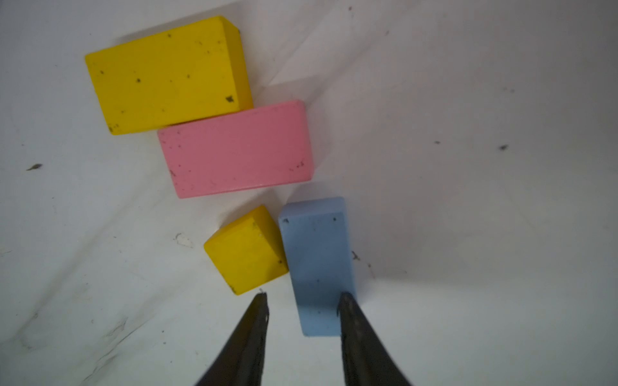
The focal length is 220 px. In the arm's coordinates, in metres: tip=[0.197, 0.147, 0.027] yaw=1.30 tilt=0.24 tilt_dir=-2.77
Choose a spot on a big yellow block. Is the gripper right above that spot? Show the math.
Big yellow block: pixel (166, 75)
Going straight down, the gripper lands at: (303, 306)
Offset right in the picture: about -0.054 m
Offset up in the picture: about 0.090 m
Picture right, in the arm's axes = (cos(yaw), sin(yaw)) = (cos(1.30), sin(1.30)) = (0.267, 0.964)
Picture up, in the arm's axes = (-sin(yaw), cos(yaw)) = (-0.964, 0.267)
Move = offset right * picture right + offset up * picture up = -0.054 * (0.267, 0.964) + 0.090 * (-0.964, 0.267) = (-0.101, -0.028) m
Goal = tip + move = (0.197, 0.147) + (-0.101, -0.028) = (0.096, 0.119) m
Length of the move = sqrt((-0.101)^2 + (-0.028)^2) = 0.105 m
Lined up (within 0.02 m)? 0.105 >= 0.02, so no
